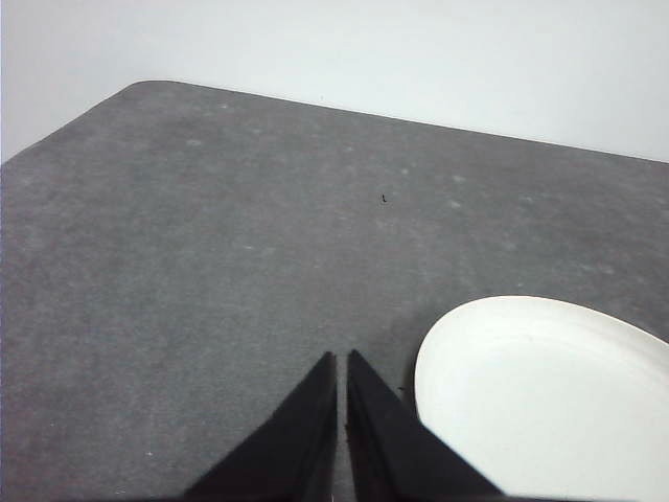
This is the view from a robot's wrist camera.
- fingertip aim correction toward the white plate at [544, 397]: right by 12.1 cm, down by 11.3 cm
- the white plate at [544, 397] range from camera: 28.9 cm
